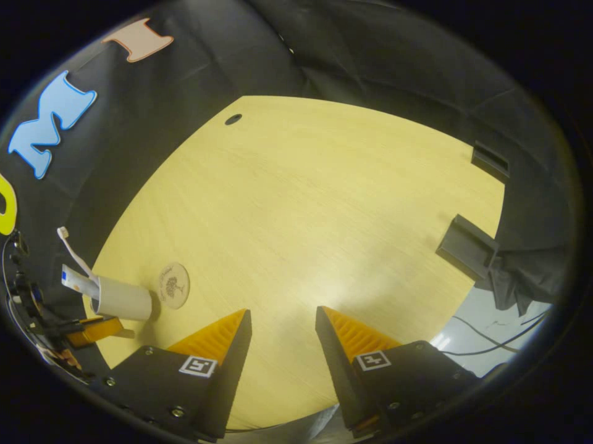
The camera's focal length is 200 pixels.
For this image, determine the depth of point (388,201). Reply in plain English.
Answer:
Relative to the camera, point (388,201) sits at a depth of 23.0 cm.
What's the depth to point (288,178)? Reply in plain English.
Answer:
Looking through the camera, point (288,178) is about 29.9 cm away.
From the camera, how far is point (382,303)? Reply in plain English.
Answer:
The distance from the camera to point (382,303) is 17.8 cm.
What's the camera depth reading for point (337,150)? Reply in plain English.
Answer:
The z-distance from the camera to point (337,150) is 29.7 cm.
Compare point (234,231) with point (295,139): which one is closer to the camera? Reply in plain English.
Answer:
Comparing how far point (234,231) and point (295,139) are from the camera, the nearer is point (234,231).
